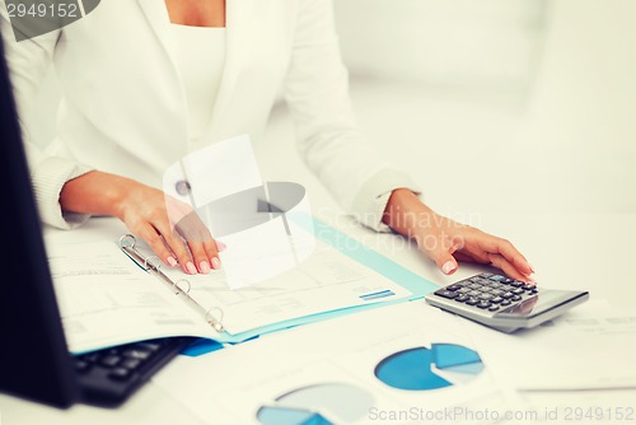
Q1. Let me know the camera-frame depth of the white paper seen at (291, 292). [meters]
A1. 1.081 meters

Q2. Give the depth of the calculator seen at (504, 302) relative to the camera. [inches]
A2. 41.2 inches

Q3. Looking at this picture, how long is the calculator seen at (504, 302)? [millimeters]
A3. 175 millimeters

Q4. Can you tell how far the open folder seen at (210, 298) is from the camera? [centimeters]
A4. 104.7 centimeters

